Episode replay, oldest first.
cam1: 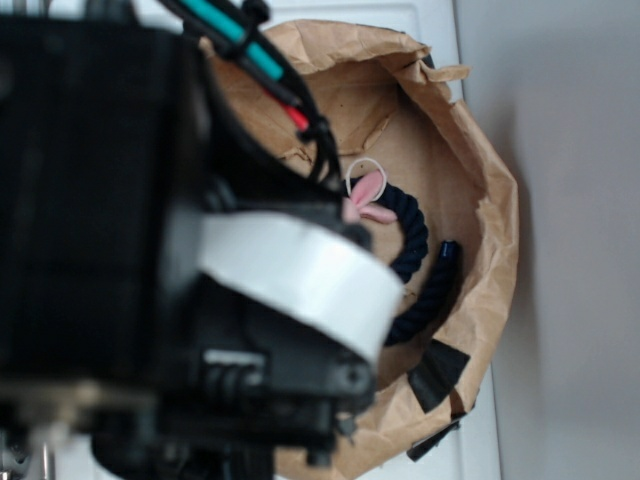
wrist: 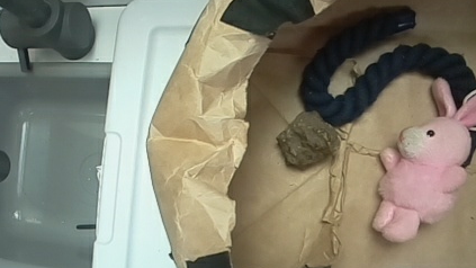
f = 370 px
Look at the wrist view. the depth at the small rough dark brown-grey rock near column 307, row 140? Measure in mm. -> 223
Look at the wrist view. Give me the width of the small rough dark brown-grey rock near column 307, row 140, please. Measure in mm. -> 36
